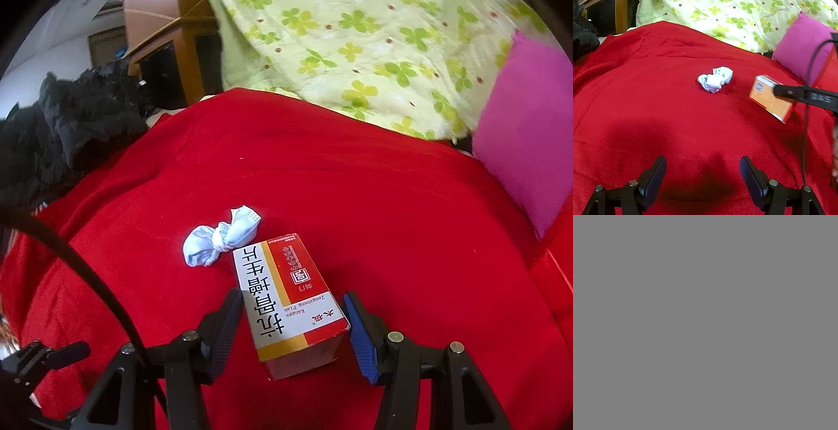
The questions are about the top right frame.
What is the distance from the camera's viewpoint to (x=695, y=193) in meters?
0.109

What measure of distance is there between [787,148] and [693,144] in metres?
0.149

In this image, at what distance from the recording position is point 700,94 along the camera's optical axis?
0.757 feet

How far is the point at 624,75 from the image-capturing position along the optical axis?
0.261 metres

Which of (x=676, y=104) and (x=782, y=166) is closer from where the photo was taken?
(x=782, y=166)

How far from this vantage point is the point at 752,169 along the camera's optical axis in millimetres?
84

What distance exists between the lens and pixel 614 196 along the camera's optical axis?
51 millimetres

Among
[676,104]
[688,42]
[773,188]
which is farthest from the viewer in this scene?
[688,42]

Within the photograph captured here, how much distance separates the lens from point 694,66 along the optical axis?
31.7cm

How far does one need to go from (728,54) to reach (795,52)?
13.32 inches

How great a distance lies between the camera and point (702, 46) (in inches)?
17.79

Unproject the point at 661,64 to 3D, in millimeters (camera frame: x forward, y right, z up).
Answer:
(310, -116, 117)

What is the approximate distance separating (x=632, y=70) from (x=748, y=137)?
31.2cm

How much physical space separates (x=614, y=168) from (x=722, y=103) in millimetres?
196

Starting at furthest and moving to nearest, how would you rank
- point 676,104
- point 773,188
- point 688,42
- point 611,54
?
point 688,42 → point 611,54 → point 676,104 → point 773,188

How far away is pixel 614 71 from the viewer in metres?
0.273

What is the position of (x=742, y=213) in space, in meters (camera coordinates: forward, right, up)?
(0.094, 0.041, -0.111)

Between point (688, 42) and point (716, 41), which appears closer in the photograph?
point (688, 42)

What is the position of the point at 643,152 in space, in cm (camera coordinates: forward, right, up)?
(13.4, -7.6, -5.3)

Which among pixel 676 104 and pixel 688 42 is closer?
pixel 676 104

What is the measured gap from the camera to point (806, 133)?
0.635 ft

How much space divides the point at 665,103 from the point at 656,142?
0.074 m

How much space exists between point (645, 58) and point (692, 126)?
29.3cm
